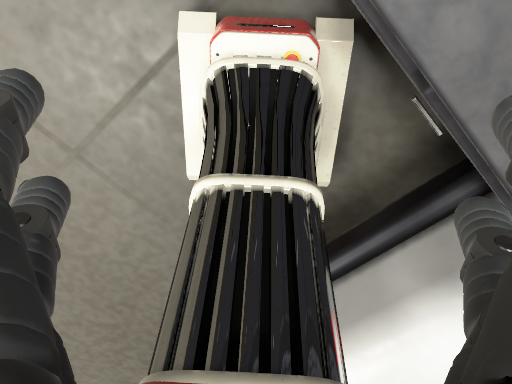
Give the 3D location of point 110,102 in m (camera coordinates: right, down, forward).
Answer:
(-0.487, -0.299, 1.407)

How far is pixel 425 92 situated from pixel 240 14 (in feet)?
2.601

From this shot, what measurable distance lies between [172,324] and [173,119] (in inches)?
39.78

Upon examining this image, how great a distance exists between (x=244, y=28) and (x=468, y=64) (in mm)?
708

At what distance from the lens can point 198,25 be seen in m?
1.147

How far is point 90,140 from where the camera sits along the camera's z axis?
1.493 metres

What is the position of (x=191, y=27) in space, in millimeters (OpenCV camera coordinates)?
(-176, -448, 1147)

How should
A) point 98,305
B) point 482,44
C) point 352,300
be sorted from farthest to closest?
point 98,305, point 352,300, point 482,44

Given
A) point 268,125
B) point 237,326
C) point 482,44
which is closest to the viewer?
point 482,44

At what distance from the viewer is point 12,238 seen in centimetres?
6.7

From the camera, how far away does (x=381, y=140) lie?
145.6 centimetres

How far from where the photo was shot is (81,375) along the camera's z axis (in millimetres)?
2355

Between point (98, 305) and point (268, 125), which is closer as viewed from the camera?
point (268, 125)

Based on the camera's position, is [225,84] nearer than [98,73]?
Yes

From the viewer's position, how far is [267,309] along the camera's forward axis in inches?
22.47

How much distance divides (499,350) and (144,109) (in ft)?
4.778

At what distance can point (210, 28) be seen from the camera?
1.146 meters

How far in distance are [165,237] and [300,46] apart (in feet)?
3.321

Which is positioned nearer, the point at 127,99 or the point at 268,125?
the point at 268,125

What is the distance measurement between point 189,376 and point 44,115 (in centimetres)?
126.9

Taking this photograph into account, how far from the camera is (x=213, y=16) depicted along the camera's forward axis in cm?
115.1

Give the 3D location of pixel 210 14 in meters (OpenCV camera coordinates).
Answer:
(-0.125, -0.486, 1.152)

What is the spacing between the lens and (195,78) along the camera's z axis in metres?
1.216
